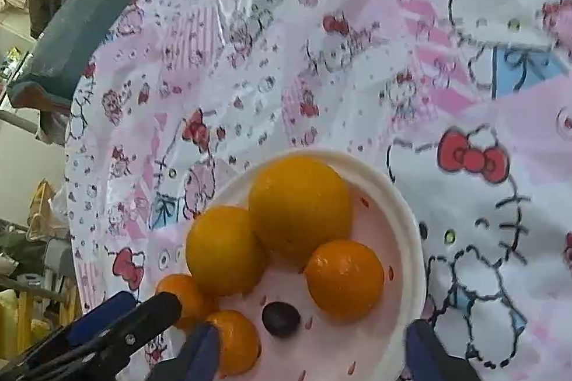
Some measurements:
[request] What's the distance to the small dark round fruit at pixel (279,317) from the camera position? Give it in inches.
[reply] 9.0 inches
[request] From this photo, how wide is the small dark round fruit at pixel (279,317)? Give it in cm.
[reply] 2.6 centimetres
